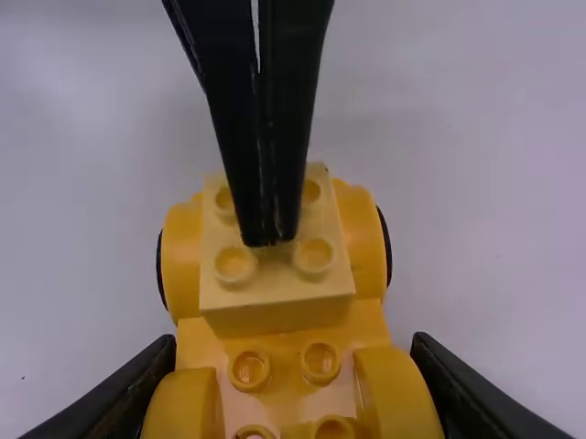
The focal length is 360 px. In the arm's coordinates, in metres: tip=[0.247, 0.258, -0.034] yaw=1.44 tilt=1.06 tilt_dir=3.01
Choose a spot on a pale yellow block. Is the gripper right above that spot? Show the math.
Pale yellow block: at (275, 281)
Going straight down, the gripper lands at: (296, 355)
Offset right in the picture ≈ -0.005 m
Offset up in the picture ≈ 0.007 m
Picture right, in the arm's axes = (cos(yaw), sin(yaw)) = (cos(1.44), sin(1.44)) = (0.130, 0.991)
Picture up, in the arm's axes = (-sin(yaw), cos(yaw)) = (-0.991, 0.130)
Move = offset right × picture right + offset up × picture up = -0.005 × (0.130, 0.991) + 0.007 × (-0.991, 0.130) = (-0.008, -0.004) m
Target = tip + move = (0.247, 0.258) + (-0.008, -0.004) = (0.239, 0.254) m
Distance to move = √((-0.008)² + (-0.004)²) = 0.009 m
Lined up (within 0.02 m)? 0.009 < 0.02, so yes
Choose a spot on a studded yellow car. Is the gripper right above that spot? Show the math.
Studded yellow car: at (207, 338)
Going straight down, the gripper lands at: (296, 355)
Offset right in the picture ≈ -0.021 m
Offset up in the picture ≈ 0.001 m
Picture right, in the arm's axes = (cos(yaw), sin(yaw)) = (cos(1.44), sin(1.44)) = (0.130, 0.991)
Picture up, in the arm's axes = (-sin(yaw), cos(yaw)) = (-0.991, 0.130)
Move = offset right × picture right + offset up × picture up = -0.021 × (0.130, 0.991) + 0.001 × (-0.991, 0.130) = (-0.004, -0.021) m
Target = tip + move = (0.247, 0.258) + (-0.004, -0.021) = (0.243, 0.237) m
Distance to move = √((-0.004)² + (-0.021)²) = 0.021 m
Lined up (within 0.02 m)? 0.021 ≥ 0.02, so no
